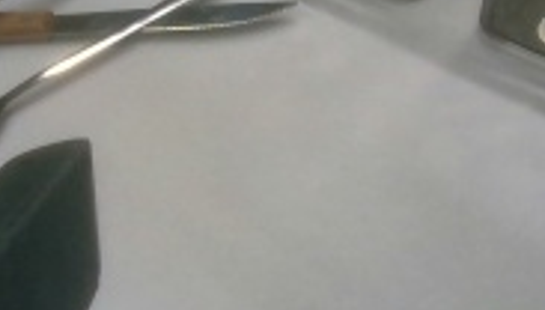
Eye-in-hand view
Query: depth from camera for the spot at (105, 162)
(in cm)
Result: around 23.3 centimetres
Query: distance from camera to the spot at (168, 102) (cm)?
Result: around 24.9 centimetres
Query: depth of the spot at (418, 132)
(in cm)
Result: around 22.8 centimetres
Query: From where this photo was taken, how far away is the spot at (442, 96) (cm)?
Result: around 23.8 centimetres
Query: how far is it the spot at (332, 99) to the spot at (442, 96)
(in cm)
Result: around 4.0 centimetres
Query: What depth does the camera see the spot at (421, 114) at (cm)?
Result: around 23.4 centimetres
